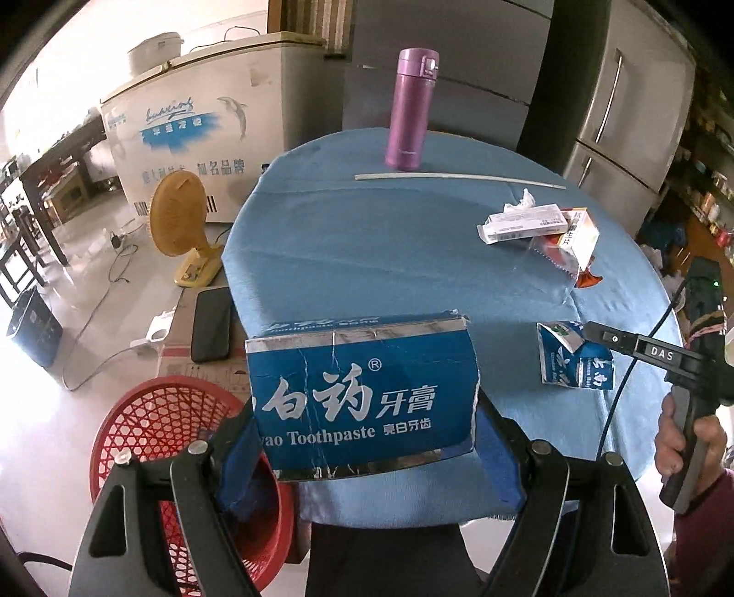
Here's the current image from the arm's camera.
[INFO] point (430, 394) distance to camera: 95 millimetres
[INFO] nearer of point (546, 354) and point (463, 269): Point (546, 354)
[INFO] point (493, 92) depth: 582 millimetres
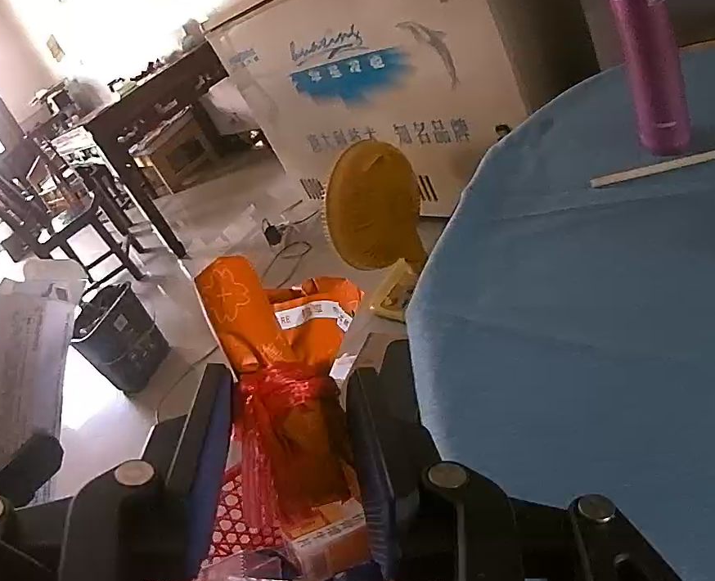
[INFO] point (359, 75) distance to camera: 1360 millimetres
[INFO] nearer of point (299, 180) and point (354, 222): Point (354, 222)
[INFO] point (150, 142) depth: 3193 millimetres
